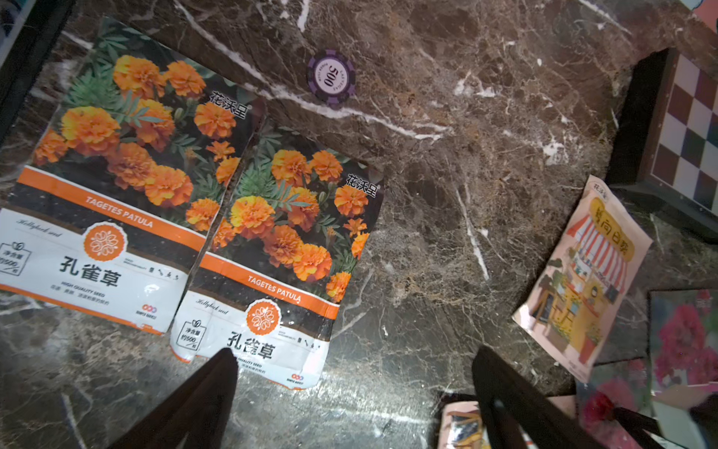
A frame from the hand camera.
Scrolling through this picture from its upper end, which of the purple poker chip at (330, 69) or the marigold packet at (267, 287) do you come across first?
the purple poker chip

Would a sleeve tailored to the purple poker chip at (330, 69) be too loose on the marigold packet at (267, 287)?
no

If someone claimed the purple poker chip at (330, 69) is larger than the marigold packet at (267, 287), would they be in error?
yes

